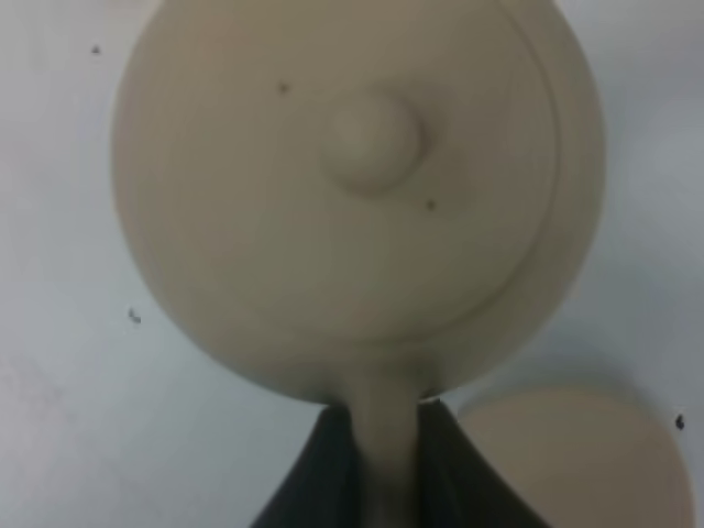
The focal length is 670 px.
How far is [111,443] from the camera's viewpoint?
0.855ft

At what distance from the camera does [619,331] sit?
0.883 feet

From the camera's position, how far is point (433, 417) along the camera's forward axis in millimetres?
109

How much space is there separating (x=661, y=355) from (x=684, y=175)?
7.2 centimetres

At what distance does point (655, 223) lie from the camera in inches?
10.59

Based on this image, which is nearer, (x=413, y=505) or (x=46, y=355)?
(x=413, y=505)

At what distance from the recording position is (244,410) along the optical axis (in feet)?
0.862

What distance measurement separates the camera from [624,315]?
0.269 meters

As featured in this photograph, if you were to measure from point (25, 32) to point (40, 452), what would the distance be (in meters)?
0.159

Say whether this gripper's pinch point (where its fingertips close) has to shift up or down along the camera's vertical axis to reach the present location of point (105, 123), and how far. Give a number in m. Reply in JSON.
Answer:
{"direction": "up", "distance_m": 0.083}

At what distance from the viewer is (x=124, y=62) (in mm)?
253

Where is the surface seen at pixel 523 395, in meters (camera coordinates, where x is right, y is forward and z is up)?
(0.064, 0.256, -0.050)

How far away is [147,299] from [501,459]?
0.147 metres

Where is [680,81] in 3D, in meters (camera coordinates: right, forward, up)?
(0.129, 0.267, 0.072)

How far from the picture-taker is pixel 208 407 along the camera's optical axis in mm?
262

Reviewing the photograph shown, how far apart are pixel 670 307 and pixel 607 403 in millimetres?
48

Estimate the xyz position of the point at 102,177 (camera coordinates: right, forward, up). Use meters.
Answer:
(-0.096, 0.257, 0.033)

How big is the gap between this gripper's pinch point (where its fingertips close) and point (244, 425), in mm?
153

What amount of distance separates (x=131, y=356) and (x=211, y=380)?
3.2 cm

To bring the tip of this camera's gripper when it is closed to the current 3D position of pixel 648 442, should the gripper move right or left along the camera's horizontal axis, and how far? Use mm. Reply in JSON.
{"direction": "right", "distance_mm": 109}

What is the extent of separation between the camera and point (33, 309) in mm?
257

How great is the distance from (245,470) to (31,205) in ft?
0.428

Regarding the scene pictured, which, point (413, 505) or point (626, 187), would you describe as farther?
point (626, 187)

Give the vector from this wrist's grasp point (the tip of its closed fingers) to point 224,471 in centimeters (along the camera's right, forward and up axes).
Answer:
(-5.3, 14.3, -5.1)
